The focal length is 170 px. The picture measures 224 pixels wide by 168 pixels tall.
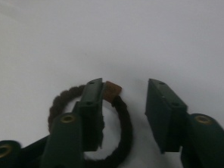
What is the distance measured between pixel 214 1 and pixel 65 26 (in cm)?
15.9

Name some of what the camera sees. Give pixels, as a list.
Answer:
- dark braided hair tie (122, 121)

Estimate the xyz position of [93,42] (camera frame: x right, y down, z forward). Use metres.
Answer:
(-0.018, -0.039, 0.157)

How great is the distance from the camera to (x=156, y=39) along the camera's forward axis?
15.4cm

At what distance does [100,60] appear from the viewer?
147mm

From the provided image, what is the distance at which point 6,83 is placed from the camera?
0.463 ft

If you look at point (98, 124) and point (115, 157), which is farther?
point (115, 157)

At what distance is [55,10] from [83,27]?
0.045 m

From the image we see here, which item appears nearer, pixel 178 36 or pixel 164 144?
pixel 164 144

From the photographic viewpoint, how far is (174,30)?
0.519 feet

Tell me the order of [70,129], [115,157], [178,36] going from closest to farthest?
[70,129] → [115,157] → [178,36]

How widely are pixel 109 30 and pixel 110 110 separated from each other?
0.083 metres

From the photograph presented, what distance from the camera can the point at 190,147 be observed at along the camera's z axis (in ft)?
0.205

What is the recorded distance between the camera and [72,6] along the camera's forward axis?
18.4cm

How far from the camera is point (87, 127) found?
75mm

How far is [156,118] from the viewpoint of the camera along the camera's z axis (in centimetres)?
8.4

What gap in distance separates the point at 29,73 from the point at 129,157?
0.109 m

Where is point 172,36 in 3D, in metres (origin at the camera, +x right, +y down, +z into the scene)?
(0.057, -0.044, 0.155)
